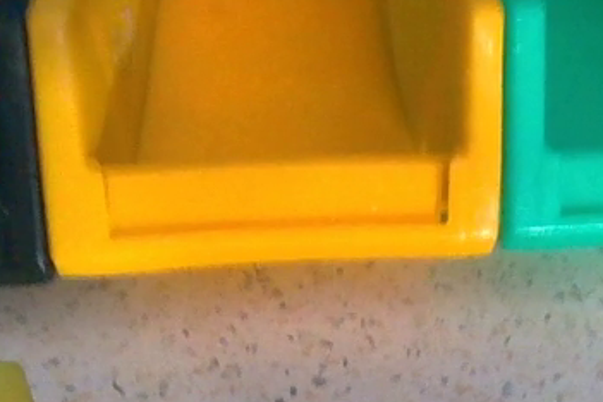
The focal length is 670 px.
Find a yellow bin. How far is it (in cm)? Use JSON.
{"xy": [270, 18], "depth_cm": 29.7}
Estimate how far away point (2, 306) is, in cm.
19.9
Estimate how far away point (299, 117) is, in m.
0.255
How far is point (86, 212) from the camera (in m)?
0.169
